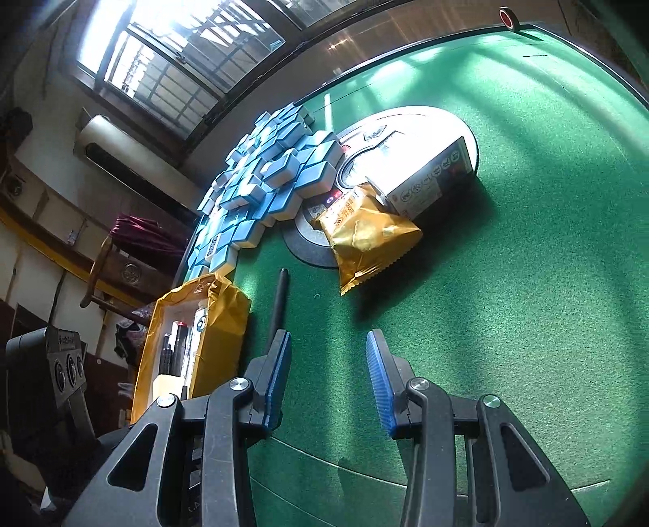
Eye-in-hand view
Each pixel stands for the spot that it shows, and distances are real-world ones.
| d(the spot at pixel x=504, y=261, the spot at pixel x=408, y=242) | 0.06 meters |
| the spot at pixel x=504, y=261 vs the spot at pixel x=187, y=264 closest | the spot at pixel x=504, y=261 |
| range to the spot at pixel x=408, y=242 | 0.16 meters |
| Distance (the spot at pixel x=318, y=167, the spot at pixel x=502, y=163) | 0.19 meters |
